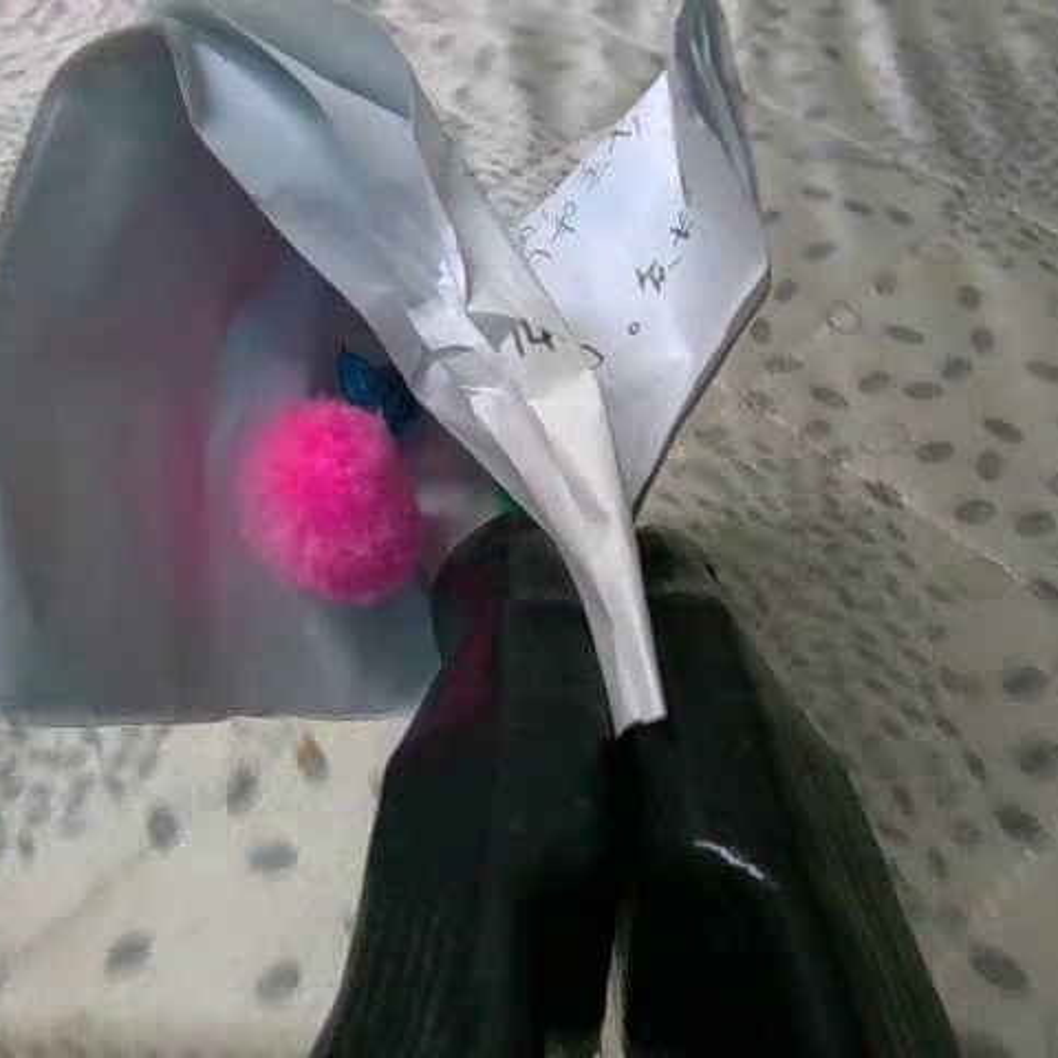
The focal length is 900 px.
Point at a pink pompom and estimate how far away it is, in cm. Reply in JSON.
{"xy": [329, 499], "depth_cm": 9.8}
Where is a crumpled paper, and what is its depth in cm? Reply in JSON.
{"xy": [468, 289], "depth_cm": 8.4}
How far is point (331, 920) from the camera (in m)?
0.148
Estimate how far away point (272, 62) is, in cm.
7.6
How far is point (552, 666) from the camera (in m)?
0.064
